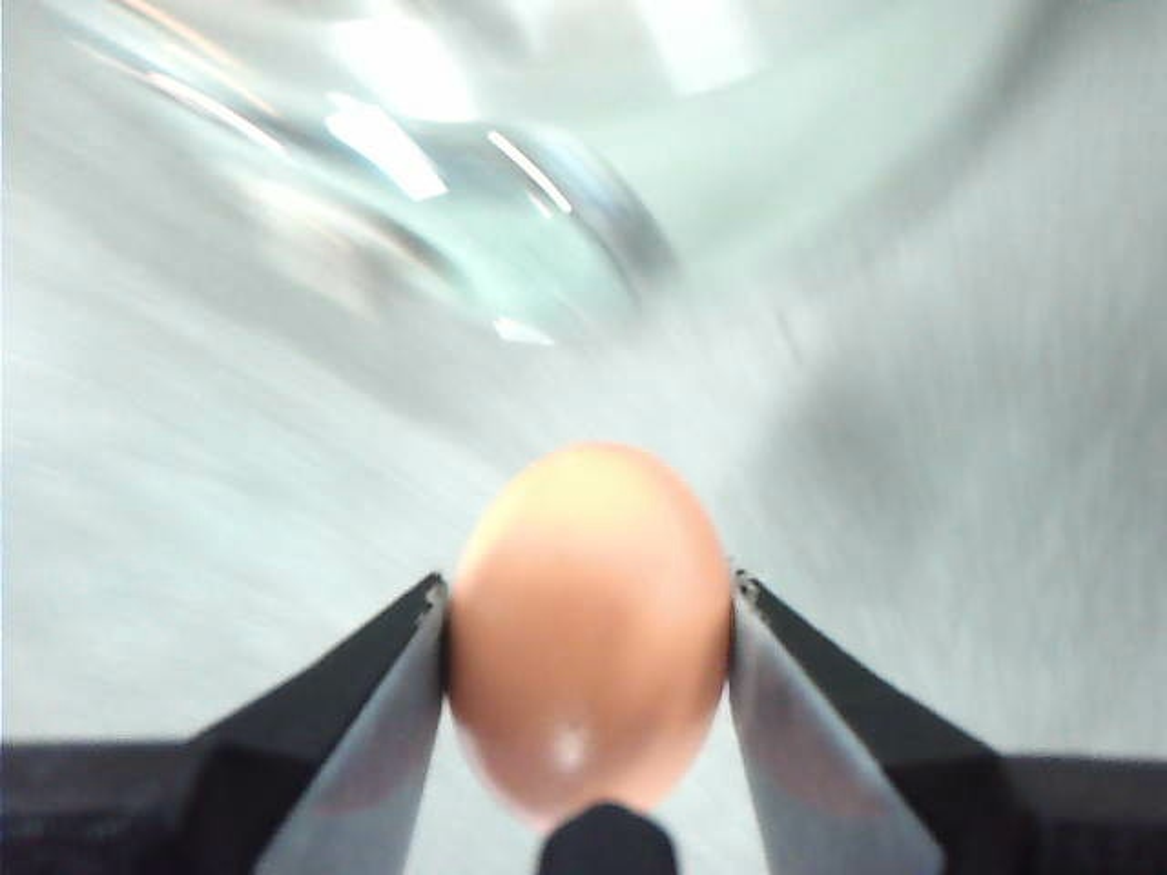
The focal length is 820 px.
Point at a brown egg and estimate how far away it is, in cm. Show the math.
Location: (589, 602)
Edge pixels: (449, 635), (728, 635)
Size in pixels = 728 - 449 = 279 px
Physical size ≈ 4.0 cm
Distance from the camera = focal length × physical size / size in pixels = 820 × 4.0 / 279 = 11.8 cm
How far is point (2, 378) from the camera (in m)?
0.283
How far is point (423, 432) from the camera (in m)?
0.261
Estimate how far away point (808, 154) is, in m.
0.247
